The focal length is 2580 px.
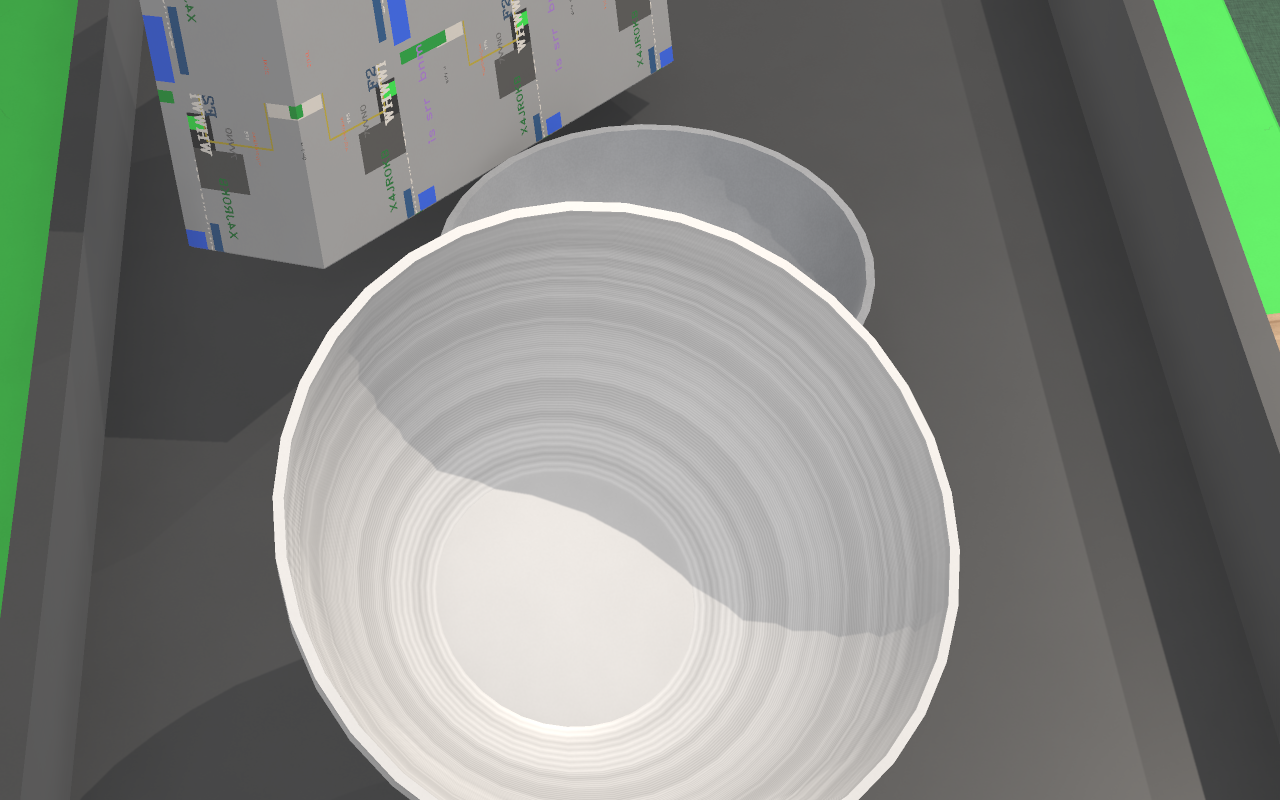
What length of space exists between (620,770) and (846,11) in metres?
0.424

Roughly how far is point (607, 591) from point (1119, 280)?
0.277 m

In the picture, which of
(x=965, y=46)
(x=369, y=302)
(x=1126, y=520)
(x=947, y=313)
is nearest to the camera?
(x=369, y=302)

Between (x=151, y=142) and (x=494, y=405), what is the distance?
10.97 inches

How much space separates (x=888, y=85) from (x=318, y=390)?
39.2 cm

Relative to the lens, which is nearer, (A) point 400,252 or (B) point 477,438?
(B) point 477,438

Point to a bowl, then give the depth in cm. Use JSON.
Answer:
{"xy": [613, 520], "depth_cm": 80.1}

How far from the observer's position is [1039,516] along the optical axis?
0.881 meters

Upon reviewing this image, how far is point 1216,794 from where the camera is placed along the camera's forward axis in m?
0.801

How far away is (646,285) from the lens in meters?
0.785

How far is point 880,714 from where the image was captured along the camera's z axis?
0.744 meters

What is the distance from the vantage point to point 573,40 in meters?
0.964

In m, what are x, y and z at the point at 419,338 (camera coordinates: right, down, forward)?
(-0.065, -0.018, 0.766)

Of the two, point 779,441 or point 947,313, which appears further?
point 947,313

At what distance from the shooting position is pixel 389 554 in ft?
2.534

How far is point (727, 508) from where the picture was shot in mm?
805

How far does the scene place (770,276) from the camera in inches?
30.32

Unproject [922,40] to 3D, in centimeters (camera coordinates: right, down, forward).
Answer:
(11.7, -14.8, 106.7)
